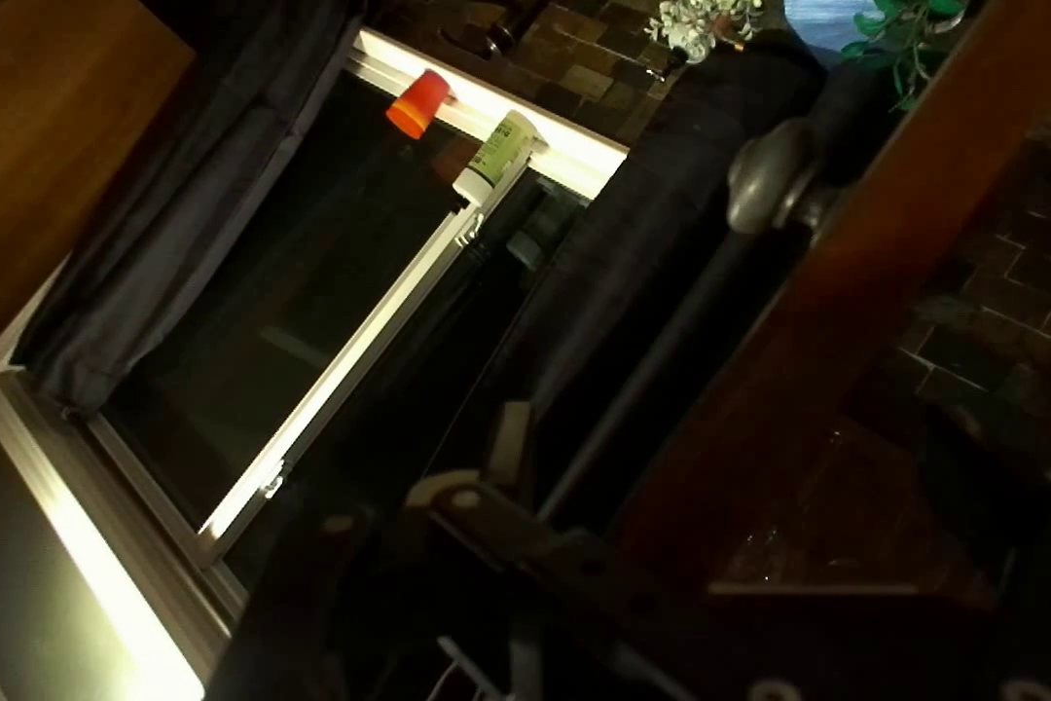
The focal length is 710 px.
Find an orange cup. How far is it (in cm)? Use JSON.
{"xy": [413, 110], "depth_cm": 137.9}
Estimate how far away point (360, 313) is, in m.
1.44
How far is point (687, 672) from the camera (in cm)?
7.1
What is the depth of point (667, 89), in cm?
117.6
